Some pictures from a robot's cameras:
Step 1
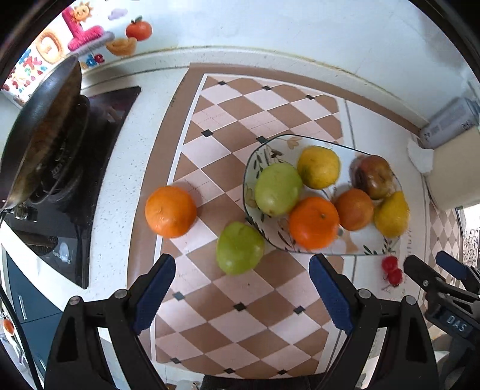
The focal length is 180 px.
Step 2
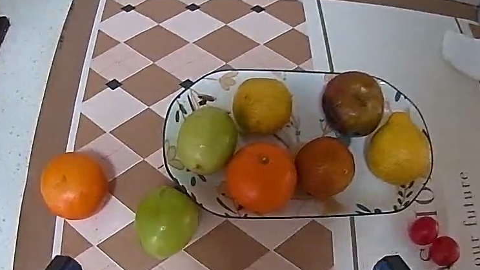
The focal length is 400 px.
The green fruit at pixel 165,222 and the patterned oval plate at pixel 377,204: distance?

About 0.202 m

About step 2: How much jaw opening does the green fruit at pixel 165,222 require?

About 0.059 m

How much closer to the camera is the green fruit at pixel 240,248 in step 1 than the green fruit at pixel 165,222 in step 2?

0.134 m

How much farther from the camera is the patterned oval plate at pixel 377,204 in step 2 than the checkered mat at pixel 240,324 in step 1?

0.150 m

